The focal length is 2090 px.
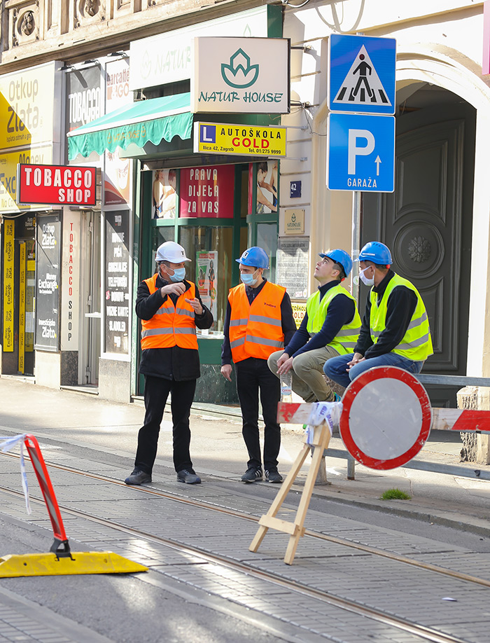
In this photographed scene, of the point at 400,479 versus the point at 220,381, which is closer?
the point at 400,479

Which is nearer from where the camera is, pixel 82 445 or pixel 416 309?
pixel 416 309

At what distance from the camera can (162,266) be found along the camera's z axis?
1756 centimetres

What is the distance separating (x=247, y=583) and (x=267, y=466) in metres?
6.78

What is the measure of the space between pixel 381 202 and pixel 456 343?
191 cm

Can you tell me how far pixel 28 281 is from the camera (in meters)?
36.8

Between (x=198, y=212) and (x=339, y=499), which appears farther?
(x=198, y=212)

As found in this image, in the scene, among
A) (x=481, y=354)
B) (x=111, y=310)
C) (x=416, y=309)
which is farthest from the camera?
(x=111, y=310)

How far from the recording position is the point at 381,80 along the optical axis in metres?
17.9

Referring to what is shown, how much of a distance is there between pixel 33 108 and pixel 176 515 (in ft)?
69.2

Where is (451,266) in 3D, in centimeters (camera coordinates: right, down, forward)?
(243, -65, 2469)

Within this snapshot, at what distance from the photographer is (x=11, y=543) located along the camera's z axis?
12492mm

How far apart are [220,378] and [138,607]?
1760 cm

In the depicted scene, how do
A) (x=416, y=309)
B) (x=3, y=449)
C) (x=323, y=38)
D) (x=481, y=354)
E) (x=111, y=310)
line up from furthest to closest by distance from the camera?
(x=111, y=310), (x=323, y=38), (x=481, y=354), (x=416, y=309), (x=3, y=449)

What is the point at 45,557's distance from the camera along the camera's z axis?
1131cm

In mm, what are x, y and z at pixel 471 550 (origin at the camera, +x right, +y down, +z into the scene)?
(1467, 1481, 13555)

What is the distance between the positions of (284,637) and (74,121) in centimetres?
2454

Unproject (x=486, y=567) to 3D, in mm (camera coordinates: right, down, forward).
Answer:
(1454, 1475, 12578)

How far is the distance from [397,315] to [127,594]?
5646 mm

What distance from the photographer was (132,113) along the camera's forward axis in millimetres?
27500

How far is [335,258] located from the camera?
56.7ft

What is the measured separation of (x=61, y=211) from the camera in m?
33.4

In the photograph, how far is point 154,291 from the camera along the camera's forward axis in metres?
17.5
